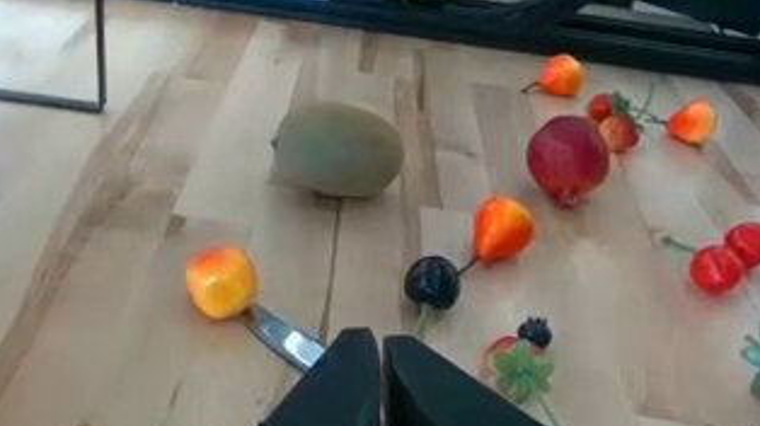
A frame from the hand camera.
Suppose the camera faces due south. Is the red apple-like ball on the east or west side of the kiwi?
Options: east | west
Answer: west
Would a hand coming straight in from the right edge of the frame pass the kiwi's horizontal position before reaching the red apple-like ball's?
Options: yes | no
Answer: no
